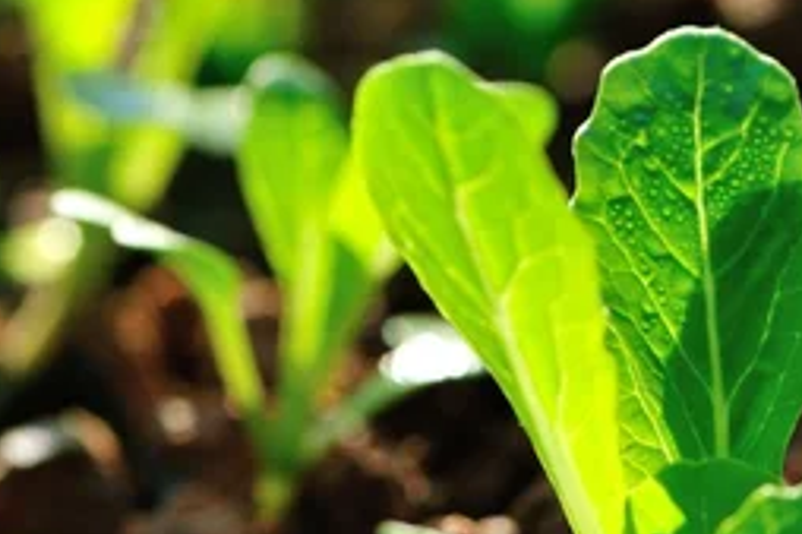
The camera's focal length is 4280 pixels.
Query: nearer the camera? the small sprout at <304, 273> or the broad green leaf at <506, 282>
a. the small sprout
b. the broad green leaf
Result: b
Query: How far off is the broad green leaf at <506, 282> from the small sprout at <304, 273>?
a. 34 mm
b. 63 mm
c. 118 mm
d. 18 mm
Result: b
